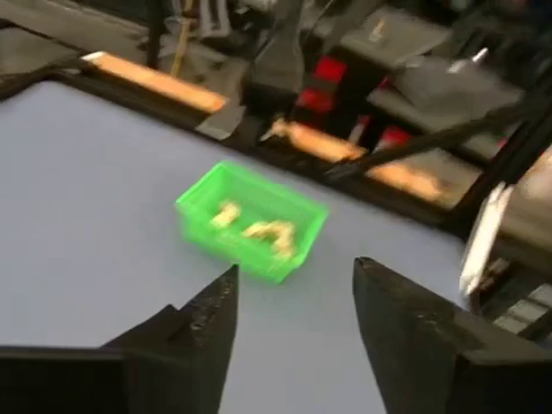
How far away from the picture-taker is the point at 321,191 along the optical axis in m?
0.609

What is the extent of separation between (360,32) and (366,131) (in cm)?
22.2

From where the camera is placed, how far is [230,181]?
49.1 cm

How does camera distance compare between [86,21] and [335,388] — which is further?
[86,21]

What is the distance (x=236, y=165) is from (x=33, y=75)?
386mm

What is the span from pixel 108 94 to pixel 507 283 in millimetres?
747

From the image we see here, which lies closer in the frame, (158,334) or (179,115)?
(158,334)

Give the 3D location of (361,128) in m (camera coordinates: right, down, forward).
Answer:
(0.206, -0.191, 0.922)

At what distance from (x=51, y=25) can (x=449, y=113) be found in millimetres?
3025

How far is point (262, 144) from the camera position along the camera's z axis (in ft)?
2.052

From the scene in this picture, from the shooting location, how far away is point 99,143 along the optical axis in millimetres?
538

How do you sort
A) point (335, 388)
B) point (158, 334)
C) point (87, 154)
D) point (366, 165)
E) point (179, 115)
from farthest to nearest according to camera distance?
point (179, 115) → point (366, 165) → point (87, 154) → point (335, 388) → point (158, 334)

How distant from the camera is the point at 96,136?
549 millimetres

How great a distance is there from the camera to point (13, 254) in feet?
1.177

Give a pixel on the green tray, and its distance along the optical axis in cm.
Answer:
[252,221], 49.8 cm

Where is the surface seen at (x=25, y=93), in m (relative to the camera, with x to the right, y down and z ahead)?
(-0.410, -0.186, 0.583)

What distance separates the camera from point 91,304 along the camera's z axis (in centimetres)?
34.5

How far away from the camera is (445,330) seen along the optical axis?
6.7 centimetres
